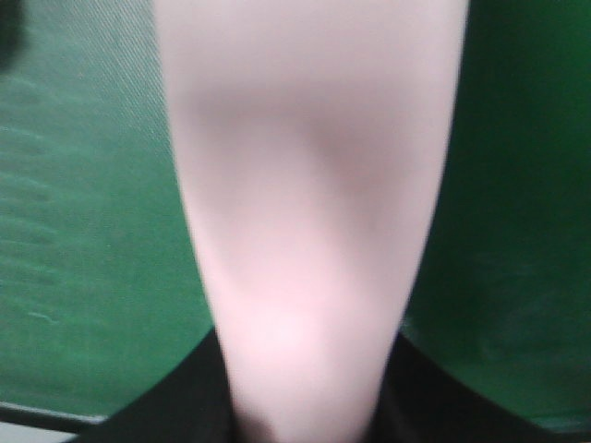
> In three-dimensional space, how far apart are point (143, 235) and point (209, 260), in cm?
around 12.2 cm
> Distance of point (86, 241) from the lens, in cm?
around 19.4 cm
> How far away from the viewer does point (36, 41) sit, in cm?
around 15.7 cm
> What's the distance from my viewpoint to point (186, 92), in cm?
around 7.1 cm
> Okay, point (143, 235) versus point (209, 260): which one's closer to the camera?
point (209, 260)
